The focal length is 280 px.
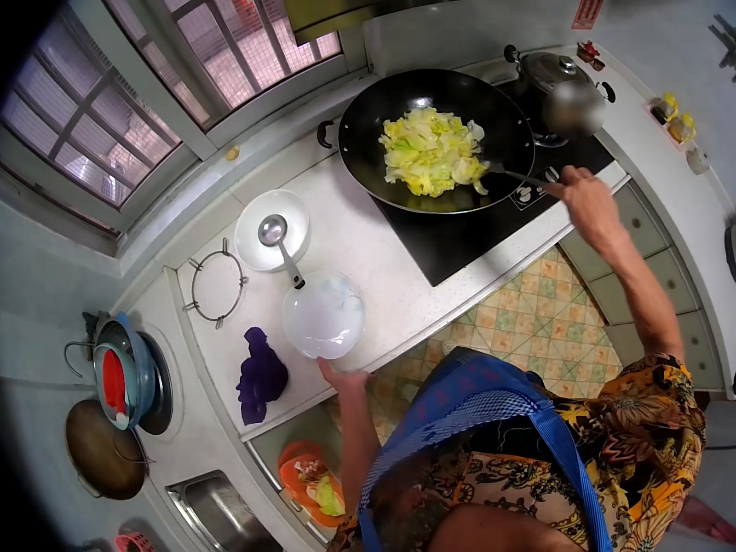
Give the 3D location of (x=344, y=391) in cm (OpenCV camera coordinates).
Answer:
(-4.7, 21.3, 49.3)

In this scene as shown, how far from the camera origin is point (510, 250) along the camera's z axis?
0.614m

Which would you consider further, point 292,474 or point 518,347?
point 518,347

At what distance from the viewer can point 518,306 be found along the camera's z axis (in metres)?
1.265

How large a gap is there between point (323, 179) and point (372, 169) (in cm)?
22.1

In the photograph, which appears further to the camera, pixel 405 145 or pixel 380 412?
pixel 380 412

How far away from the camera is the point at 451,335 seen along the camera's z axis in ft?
4.247

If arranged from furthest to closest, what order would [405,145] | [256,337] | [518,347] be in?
1. [518,347]
2. [256,337]
3. [405,145]

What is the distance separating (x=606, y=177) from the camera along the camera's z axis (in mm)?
602

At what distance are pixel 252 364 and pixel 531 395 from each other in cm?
62.5

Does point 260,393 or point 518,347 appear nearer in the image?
point 260,393

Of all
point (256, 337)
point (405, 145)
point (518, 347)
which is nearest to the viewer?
point (405, 145)

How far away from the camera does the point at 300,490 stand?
643 millimetres

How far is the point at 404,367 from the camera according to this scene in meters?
1.359

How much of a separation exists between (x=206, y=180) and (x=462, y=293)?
0.710 meters

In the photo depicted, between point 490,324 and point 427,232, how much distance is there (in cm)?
68.7

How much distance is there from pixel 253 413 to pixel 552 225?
35.92 inches

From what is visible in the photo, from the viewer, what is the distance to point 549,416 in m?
0.190

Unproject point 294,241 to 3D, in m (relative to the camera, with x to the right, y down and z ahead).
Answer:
(-0.188, -0.088, 0.702)

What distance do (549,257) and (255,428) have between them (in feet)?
4.982

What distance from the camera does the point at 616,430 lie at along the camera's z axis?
138mm

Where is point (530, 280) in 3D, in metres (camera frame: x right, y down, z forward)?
(0.834, 0.023, 1.291)

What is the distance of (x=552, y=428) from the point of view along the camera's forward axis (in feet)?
0.575
